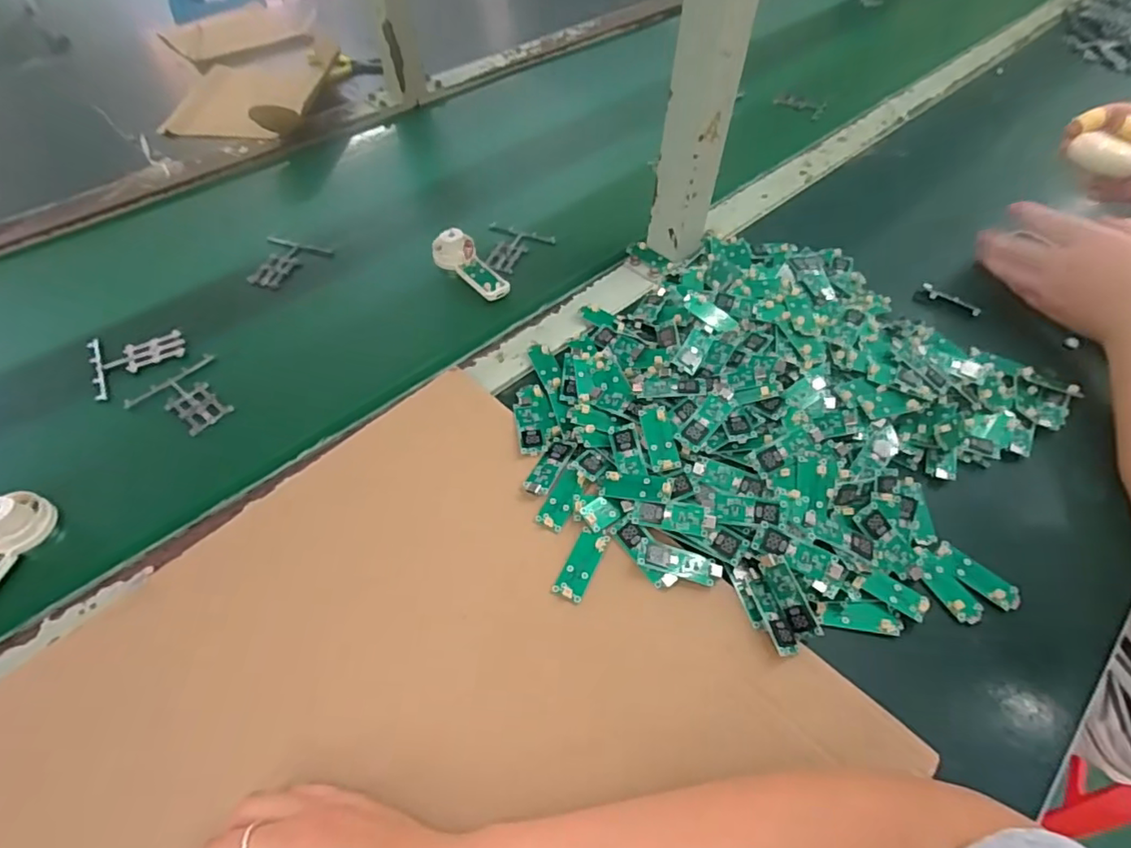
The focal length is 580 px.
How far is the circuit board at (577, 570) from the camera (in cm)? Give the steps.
Edge pixels: (596, 532), (565, 598)
Real span ≈ 4.6 cm
Apparent span = √((596 − 565)² + (598 − 532)²) = 73 px
Distance from the camera = focal length × real span / apparent span = 580 × 4.6 / 73 = 36.5 cm
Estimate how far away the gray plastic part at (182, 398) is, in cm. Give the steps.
Edge pixels: (124, 409), (215, 356)
Real span ≈ 8.1 cm
Apparent span = √((215 − 124)² + (409 − 356)²) = 105 px
Distance from the camera = focal length × real span / apparent span = 580 × 8.1 / 105 = 44.7 cm
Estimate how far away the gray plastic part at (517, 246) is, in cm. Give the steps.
Edge pixels: (495, 245), (555, 245)
Real span ≈ 5.9 cm
Apparent span = 555 − 495 = 60 px
Distance from the camera = focal length × real span / apparent span = 580 × 5.9 / 60 = 57.0 cm
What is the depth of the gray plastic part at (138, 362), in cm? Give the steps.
Edge pixels: (88, 359), (187, 343)
Real span ≈ 8.1 cm
Apparent span = √((187 − 88)² + (359 − 343)²) = 100 px
Distance from the camera = focal length × real span / apparent span = 580 × 8.1 / 100 = 47.0 cm
